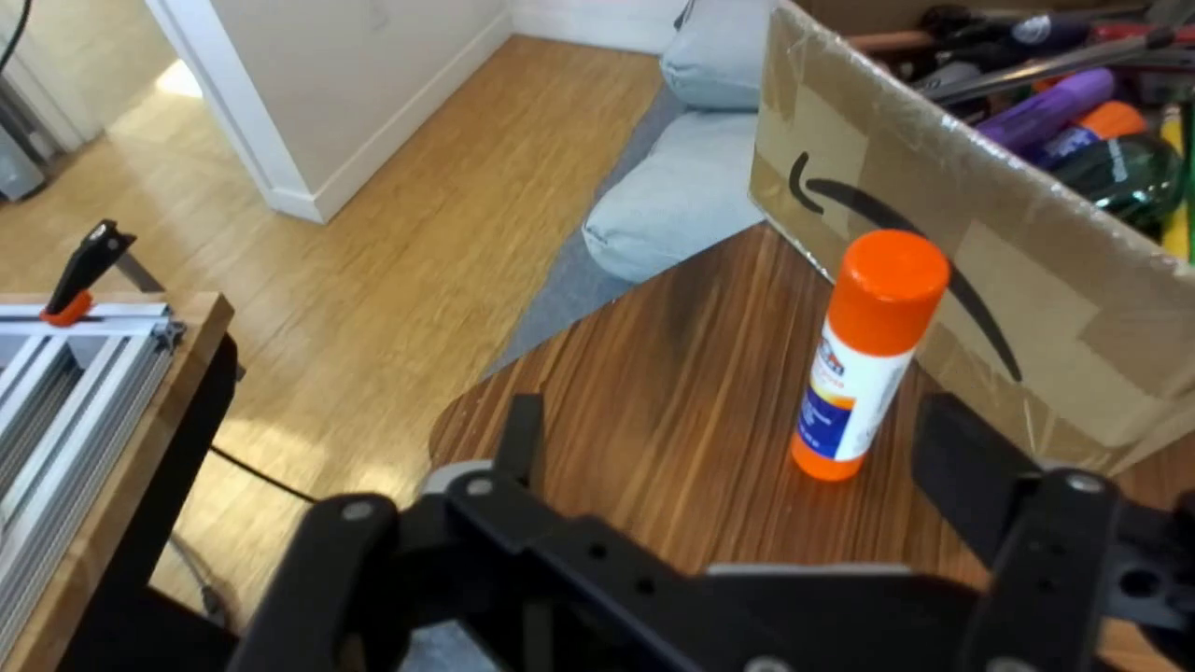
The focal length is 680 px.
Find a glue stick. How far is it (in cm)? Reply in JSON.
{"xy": [855, 374], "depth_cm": 20.0}
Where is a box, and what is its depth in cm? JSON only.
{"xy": [1055, 290], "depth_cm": 20.7}
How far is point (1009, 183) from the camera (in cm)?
20.6
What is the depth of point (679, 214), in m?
0.833
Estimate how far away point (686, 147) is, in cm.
90.4
